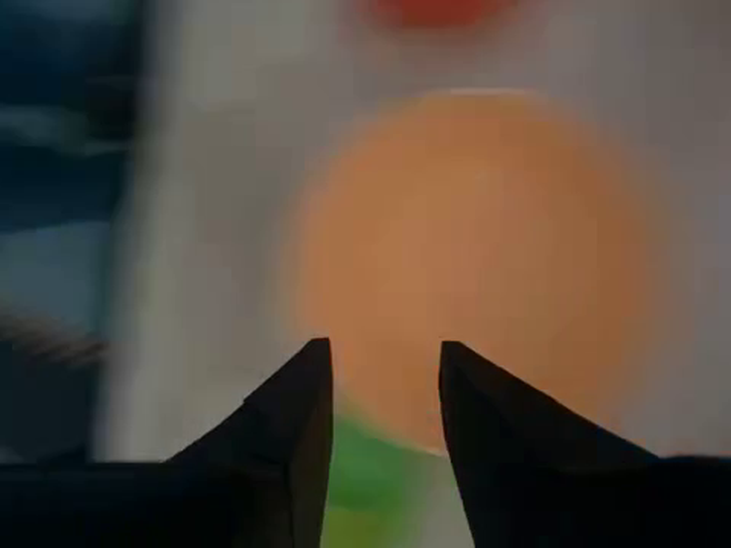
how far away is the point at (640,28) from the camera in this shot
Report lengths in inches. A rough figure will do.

Somewhere near 11 in.

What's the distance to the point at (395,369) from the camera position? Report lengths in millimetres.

Roughly 267 mm from the viewpoint.

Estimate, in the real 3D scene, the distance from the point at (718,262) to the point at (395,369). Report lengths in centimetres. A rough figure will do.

I get 18 cm.

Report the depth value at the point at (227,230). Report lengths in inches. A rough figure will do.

It's about 14 in away.

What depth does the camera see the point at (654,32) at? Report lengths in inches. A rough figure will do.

It's about 11 in away.

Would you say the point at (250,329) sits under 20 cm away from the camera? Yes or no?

No

